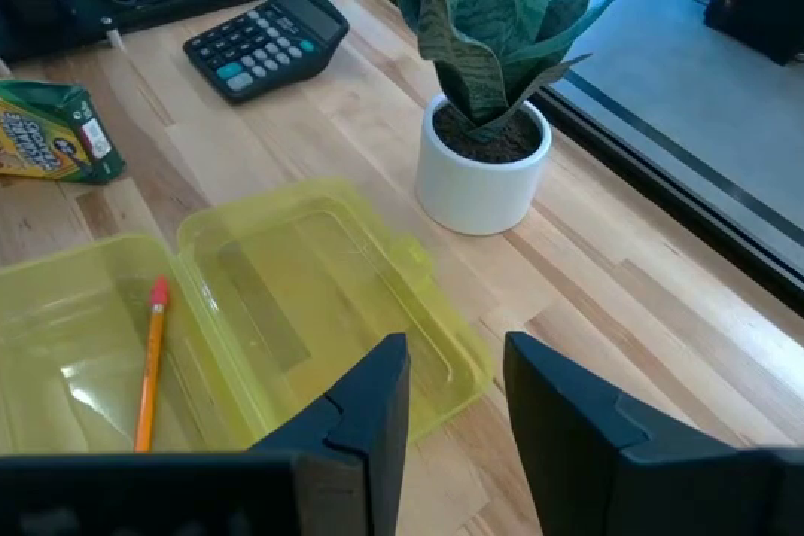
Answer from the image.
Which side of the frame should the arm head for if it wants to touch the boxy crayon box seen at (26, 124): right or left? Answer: left
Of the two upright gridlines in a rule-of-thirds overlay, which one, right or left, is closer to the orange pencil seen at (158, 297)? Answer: left
